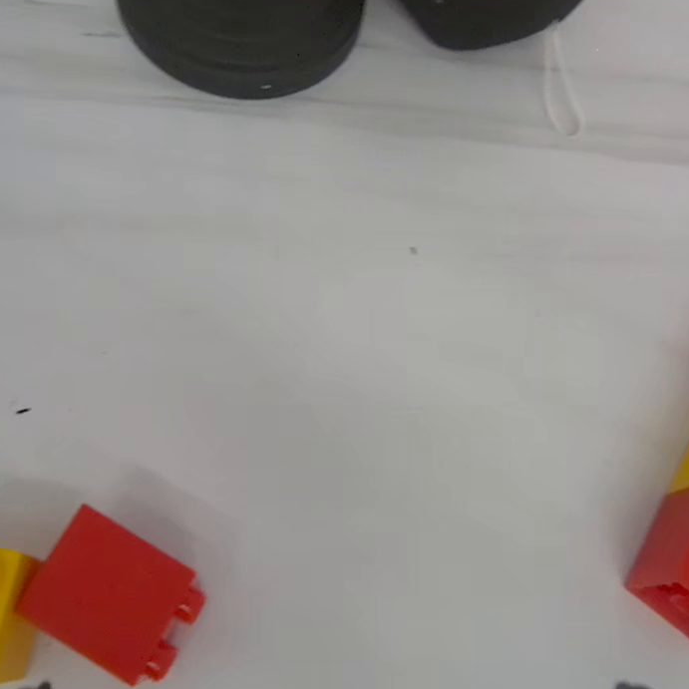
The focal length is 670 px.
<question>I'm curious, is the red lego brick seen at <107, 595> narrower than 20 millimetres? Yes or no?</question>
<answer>No</answer>
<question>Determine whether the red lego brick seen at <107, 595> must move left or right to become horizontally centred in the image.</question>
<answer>Right</answer>
